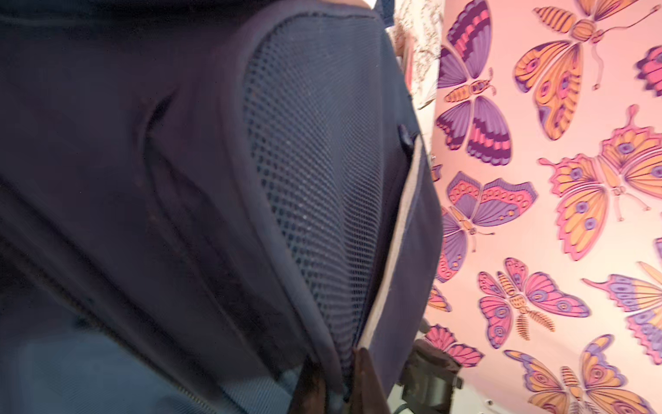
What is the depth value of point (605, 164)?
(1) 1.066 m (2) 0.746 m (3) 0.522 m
3
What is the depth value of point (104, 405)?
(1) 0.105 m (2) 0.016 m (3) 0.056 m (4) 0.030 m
1
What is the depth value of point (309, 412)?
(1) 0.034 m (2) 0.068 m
2
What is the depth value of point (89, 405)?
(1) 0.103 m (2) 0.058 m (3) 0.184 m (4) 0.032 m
1
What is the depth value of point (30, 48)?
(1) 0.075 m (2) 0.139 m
1
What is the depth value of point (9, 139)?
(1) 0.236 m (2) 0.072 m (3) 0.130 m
2
